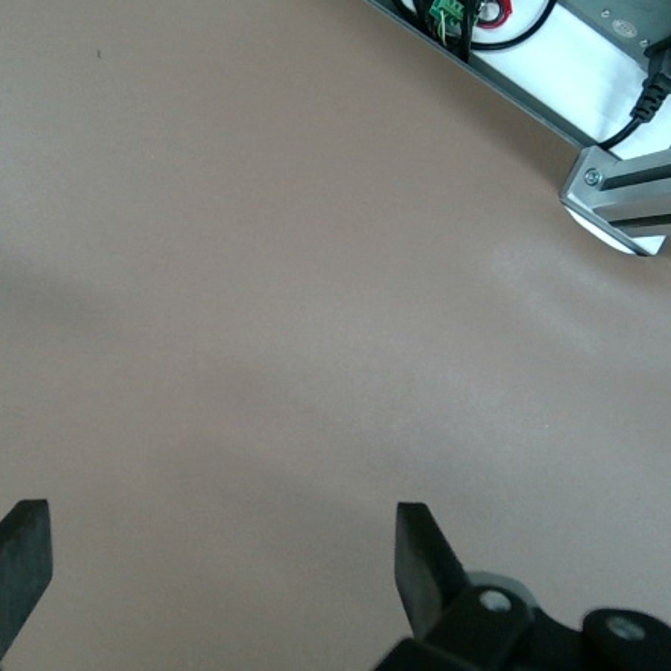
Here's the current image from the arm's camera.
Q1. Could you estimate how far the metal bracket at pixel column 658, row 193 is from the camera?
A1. The metal bracket at pixel column 658, row 193 lies at roughly 33.7 centimetres from the camera.

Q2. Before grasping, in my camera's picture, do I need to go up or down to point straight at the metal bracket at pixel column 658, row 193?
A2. Judging by the wrist camera, the tool tip reaches alignment with the metal bracket at pixel column 658, row 193 by moving up.

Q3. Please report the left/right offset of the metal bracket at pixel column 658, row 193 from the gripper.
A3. Measured left/right from the fingertips, the metal bracket at pixel column 658, row 193 sits 24.0 centimetres right.

